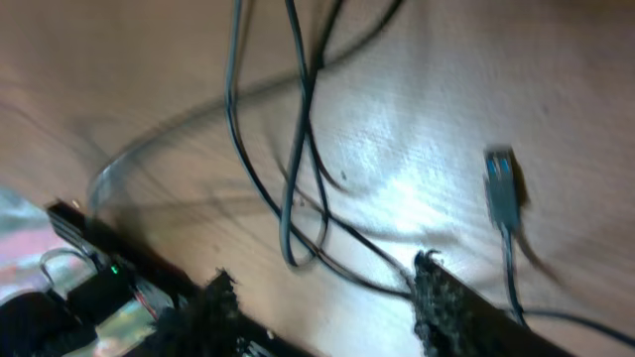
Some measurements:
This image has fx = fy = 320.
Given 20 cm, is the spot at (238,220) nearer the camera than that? No.
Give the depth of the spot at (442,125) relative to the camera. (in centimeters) 18.0 cm.
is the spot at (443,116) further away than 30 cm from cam No.
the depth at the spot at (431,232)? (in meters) 0.212 m.
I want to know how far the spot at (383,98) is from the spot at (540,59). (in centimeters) 7.7 cm.
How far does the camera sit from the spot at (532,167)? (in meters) 0.167 m.
